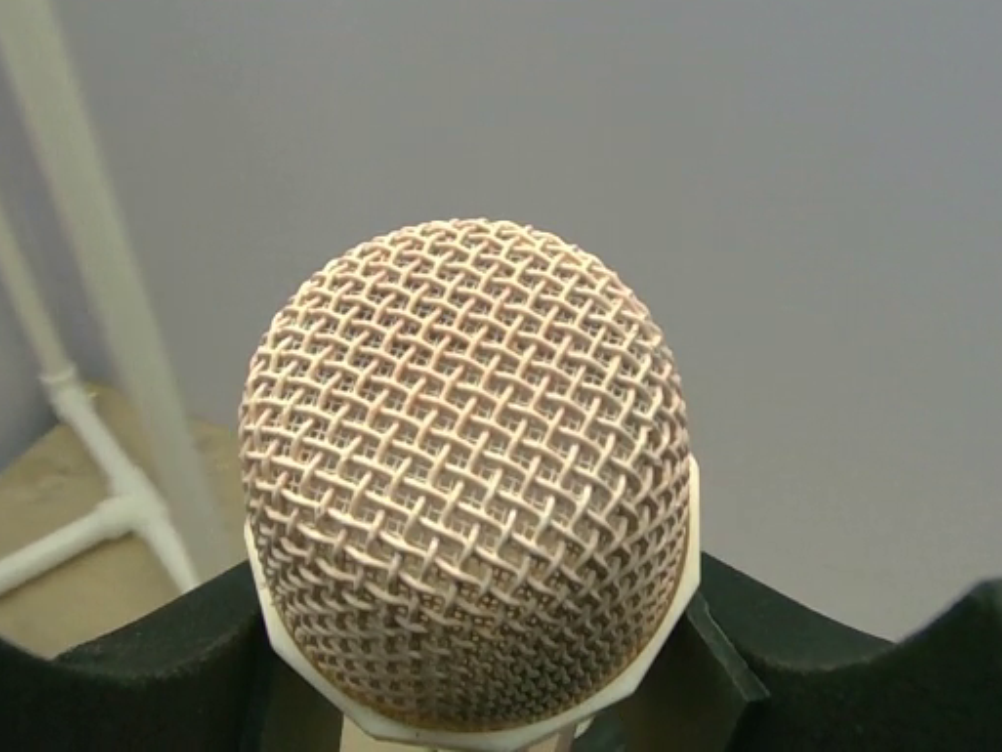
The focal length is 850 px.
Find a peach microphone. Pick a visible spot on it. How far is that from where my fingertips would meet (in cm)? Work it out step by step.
Where the fingertips would meet: at (480, 502), depth ≈ 14.6 cm
Peach microphone: at (465, 459), depth ≈ 7.7 cm
Forward = object depth - fingertip depth = 7.7 - 14.6 = -6.9 cm
Right of the fingertips ≈ 0.0 cm
Down from the fingertips ≈ -2.1 cm
Straight-line distance = √(forward² + right² + down²) = √((-6.9)² + 0.0² + (-2.1)²) = 7.2 cm
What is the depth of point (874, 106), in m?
0.427
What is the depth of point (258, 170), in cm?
63.4
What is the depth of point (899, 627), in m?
0.603
